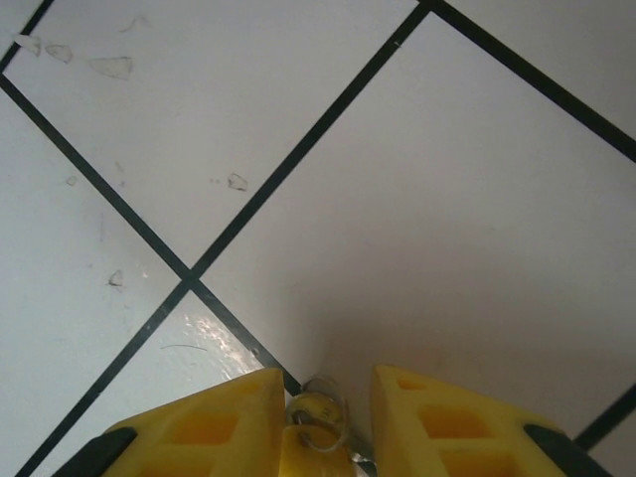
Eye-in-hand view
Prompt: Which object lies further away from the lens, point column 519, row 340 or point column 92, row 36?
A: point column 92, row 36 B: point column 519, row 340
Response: A: point column 92, row 36

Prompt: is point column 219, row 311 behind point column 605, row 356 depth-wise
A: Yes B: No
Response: A: Yes

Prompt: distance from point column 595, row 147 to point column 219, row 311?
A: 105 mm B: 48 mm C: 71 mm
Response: A: 105 mm

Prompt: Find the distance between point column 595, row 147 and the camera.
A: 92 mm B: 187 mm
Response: A: 92 mm

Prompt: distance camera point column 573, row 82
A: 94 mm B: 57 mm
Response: A: 94 mm

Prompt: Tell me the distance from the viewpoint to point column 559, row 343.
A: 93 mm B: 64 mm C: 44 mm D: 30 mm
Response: A: 93 mm

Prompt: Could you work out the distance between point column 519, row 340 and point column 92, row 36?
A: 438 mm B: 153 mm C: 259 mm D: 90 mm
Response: B: 153 mm

